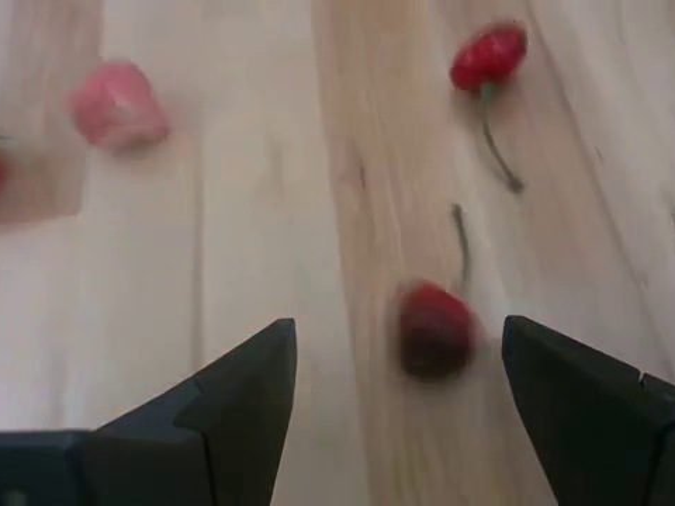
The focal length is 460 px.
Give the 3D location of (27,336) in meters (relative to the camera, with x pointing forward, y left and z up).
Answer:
(0.148, 0.098, -0.027)

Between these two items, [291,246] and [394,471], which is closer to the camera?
[394,471]

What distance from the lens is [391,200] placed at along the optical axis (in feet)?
0.46

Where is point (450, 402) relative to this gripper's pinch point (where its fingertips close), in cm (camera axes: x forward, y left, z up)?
(0.9, -1.4, -2.0)

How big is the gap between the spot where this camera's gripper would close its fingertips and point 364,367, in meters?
0.02

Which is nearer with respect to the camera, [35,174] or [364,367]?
[364,367]

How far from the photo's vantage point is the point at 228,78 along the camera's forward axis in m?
0.17

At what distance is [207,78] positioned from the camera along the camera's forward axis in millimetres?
172

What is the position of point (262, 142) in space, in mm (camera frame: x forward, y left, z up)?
(157, 25, 37)

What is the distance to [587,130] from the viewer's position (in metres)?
0.14

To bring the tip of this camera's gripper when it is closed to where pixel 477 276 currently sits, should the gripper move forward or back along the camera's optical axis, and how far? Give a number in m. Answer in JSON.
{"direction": "forward", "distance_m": 0.019}

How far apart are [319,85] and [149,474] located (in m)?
0.14

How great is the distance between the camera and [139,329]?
0.464 feet

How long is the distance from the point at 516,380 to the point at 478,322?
0.092 ft

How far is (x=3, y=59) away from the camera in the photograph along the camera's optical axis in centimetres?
19.7

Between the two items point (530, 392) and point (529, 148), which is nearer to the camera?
point (530, 392)

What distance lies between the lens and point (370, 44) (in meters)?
0.16

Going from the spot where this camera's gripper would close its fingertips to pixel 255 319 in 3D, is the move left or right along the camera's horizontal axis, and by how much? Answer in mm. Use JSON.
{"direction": "left", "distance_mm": 39}

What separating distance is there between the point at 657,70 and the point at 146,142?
0.17 metres

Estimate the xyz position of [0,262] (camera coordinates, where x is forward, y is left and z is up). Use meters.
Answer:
(0.160, 0.115, -0.003)

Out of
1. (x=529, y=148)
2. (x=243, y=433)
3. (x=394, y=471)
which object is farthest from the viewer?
(x=529, y=148)

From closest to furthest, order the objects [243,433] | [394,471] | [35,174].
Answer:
[243,433] < [394,471] < [35,174]

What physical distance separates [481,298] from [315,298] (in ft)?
0.15

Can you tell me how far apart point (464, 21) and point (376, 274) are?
0.319 ft

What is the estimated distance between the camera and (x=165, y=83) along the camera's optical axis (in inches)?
6.88

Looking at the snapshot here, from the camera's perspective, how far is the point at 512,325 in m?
0.10

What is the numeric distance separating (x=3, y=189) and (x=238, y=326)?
0.359 feet
